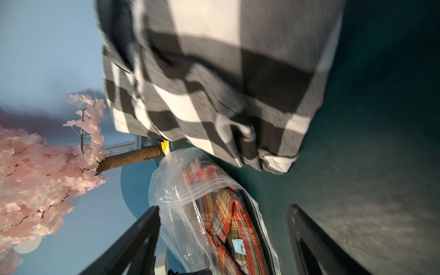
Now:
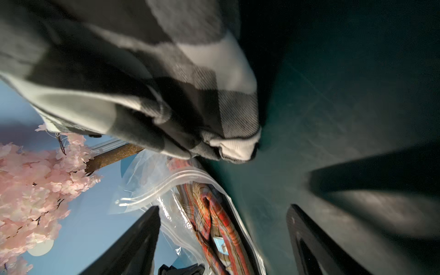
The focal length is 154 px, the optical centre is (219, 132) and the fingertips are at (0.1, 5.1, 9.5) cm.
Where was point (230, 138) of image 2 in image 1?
[280, 156]
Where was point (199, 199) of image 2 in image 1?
[223, 205]
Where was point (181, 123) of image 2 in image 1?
[256, 143]
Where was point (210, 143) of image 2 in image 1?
[265, 157]
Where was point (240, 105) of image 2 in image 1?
[294, 138]
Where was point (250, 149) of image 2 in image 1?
[289, 165]
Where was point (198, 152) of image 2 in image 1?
[252, 163]
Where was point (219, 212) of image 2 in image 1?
[245, 215]
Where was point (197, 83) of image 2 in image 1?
[276, 124]
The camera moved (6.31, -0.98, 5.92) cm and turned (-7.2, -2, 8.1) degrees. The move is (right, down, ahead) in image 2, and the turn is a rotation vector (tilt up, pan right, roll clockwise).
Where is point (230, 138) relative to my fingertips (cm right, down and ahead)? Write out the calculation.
Same point in image 1: (280, 156)
Lens distortion: small
Corrected for the turn = (280, 156) rotated by (7.2, 2, -8.1) degrees = (287, 127)
Parallax in x = 287 - 230 = 57 px
Pixels from centre = 287 - 219 = 68 px
Depth = (focal length × move right - pixels from centre × move ahead) / parallax = (154 × 6.31 - 68 × 5.92) / 57 = (971.74 - 402.56) / 57 = 569.18 / 57 = 10.0 cm
Right of the camera = (x - centre x) × depth / focal length = (230 - 219) × 10.0 / 154 = 0.7 cm
Down from the camera = (y - centre y) × depth / focal length = (138 - 132) × 10.0 / 154 = 0.4 cm
Offset = (right, down, depth) - fingertips = (0.7, 0.4, 10.0) - (0.1, 5.1, 9.5) = (0.6, -4.7, 0.5) cm
Between the fingers? no
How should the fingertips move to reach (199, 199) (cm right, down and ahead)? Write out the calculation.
Same point in image 1: (223, 205)
Lens distortion: small
Corrected for the turn = (223, 205) rotated by (7.2, 2, -8.1) degrees = (237, 181)
Parallax in x = 237 - 199 = 38 px
Pixels from centre = 237 - 219 = 18 px
Depth = (focal length × move right - pixels from centre × move ahead) / parallax = (154 × 6.31 - 18 × 5.92) / 38 = (971.74 - 106.56) / 38 = 865.18 / 38 = 22.8 cm
Right of the camera ≈ -3.0 cm
Down from the camera ≈ 9.3 cm
Offset = (right, down, depth) - fingertips = (-3.0, 9.3, 22.8) - (0.1, 5.1, 9.5) = (-3.1, 4.2, 13.3) cm
Between the fingers? no
